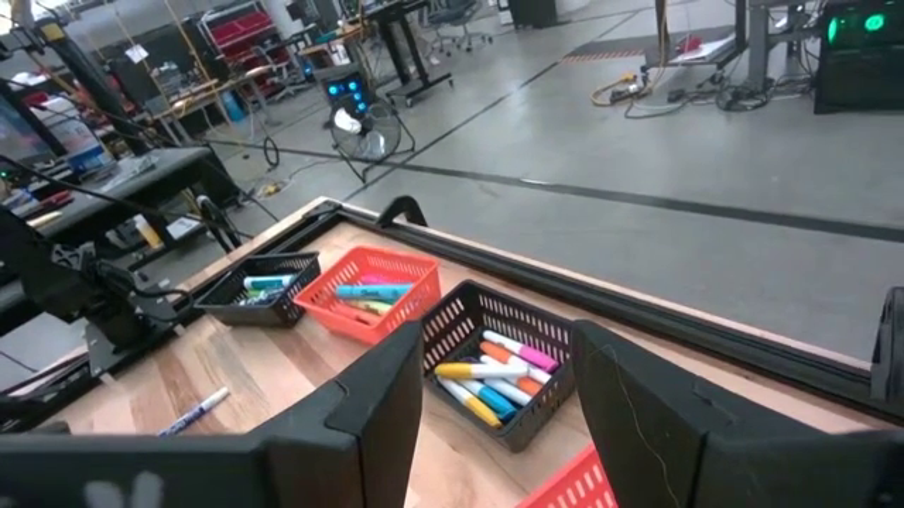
Guess how far the orange basket @ (403, 268) is from the lens.

roughly 54.8 cm

Move the end effector until it points at the marker @ (526, 352) — how far in each direction, sideways and vertical?

5.4 cm right; 16.9 cm down

50 cm forward along the gripper axis — would that still leave it short of the marker @ (526, 352)?

no

What is the separation between the fingertips and the black basket @ (475, 309)?

roughly 35.3 cm

Relative to where the hand is now, is the orange basket @ (403, 268) left or right?

left

